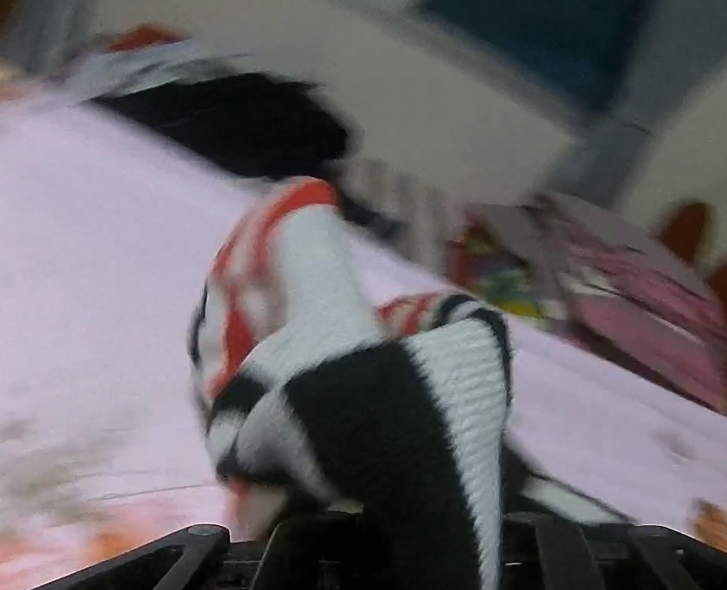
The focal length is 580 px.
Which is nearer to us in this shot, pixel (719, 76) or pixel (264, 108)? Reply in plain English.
Going with pixel (264, 108).
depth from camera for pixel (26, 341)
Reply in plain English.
It's about 10.4 in away.
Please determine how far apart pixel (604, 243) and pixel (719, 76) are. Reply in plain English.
roughly 42.7 in
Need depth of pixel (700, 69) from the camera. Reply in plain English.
Looks like 62.4 in.
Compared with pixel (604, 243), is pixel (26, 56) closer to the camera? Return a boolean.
false
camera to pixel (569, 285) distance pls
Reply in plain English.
Its depth is about 41.7 in.
